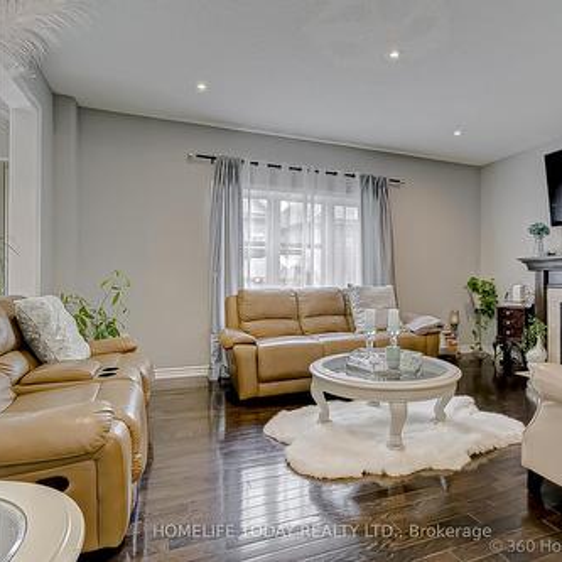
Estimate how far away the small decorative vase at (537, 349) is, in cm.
433.2
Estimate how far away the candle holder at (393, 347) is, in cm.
279.2
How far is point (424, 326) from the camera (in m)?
4.121
